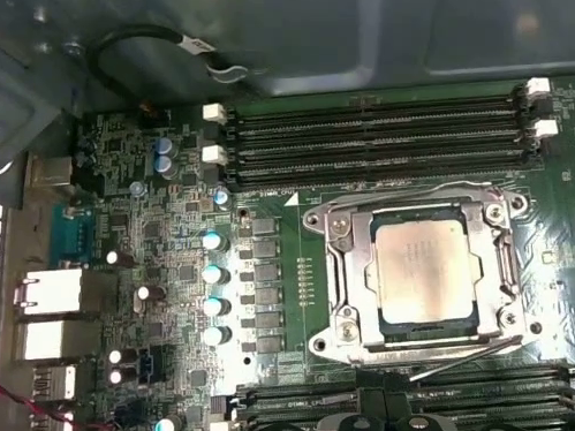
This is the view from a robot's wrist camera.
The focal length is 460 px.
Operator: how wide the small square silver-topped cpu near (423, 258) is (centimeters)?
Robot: 4.1 centimetres
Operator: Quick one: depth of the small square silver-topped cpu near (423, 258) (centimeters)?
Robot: 20.0 centimetres
